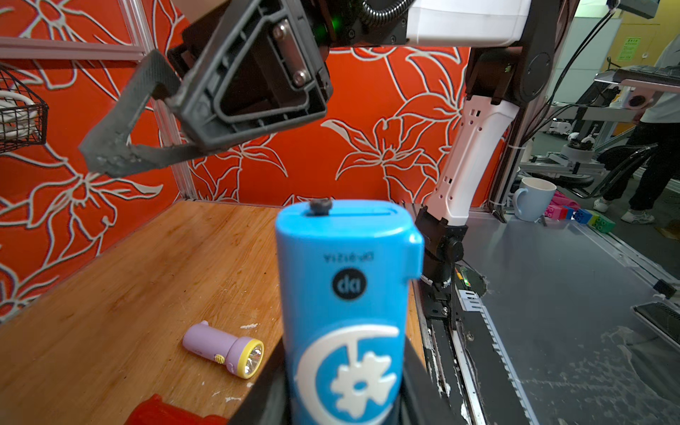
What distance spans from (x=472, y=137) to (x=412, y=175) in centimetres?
38.1

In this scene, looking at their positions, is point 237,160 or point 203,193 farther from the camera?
point 203,193

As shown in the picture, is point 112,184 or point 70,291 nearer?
point 70,291

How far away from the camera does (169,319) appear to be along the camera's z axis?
419 mm

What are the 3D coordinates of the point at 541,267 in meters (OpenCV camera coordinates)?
(0.447, 0.133, 0.539)

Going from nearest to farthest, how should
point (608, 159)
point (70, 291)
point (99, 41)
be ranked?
point (70, 291), point (99, 41), point (608, 159)

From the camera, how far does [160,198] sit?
732 millimetres

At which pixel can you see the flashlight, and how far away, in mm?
(345, 294), 59 mm

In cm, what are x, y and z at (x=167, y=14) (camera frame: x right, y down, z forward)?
(-44.9, -45.3, 60.2)

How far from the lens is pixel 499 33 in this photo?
27.7cm

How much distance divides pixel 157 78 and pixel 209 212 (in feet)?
2.148

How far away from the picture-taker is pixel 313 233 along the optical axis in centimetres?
5.7

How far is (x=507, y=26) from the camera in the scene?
27.6 cm

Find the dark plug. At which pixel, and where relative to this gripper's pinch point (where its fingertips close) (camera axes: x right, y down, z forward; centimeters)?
[319,206], offset (-0.7, -5.0, -2.6)

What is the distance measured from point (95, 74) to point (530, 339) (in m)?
1.011

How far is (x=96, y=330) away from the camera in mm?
400

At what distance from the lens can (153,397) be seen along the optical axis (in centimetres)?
29.8

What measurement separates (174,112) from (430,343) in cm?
43.8

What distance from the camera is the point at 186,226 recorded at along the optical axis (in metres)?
0.657
